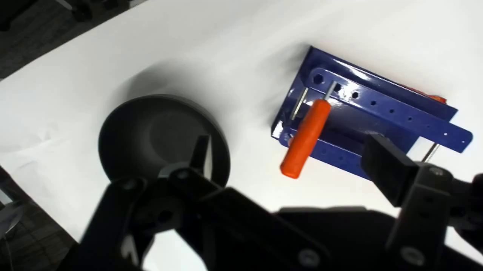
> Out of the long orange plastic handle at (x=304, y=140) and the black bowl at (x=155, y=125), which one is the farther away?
The black bowl
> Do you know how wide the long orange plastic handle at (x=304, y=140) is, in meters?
About 0.02 m
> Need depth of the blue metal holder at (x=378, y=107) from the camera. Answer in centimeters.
About 32 cm
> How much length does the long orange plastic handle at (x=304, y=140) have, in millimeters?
About 88 mm
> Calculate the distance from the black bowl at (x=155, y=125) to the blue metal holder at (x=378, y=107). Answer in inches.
About 13 in
